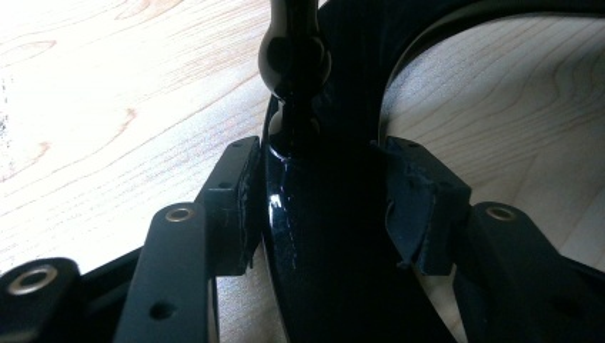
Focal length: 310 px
> As seen in the photo, which lies farther from the camera: pixel x=39, y=83 or pixel x=266, y=260?
pixel x=39, y=83
> Is the camera closer to pixel x=348, y=225 than to pixel x=180, y=110?
yes
> Which has the larger distance to the camera, pixel x=564, y=16 or pixel x=555, y=123?
pixel x=564, y=16
> Is it more than 200 mm from the camera to pixel x=465, y=59?
no
> How far does pixel x=348, y=225 sit from pixel x=465, y=59 (millimeters)? No need to be exact. Number only.
101
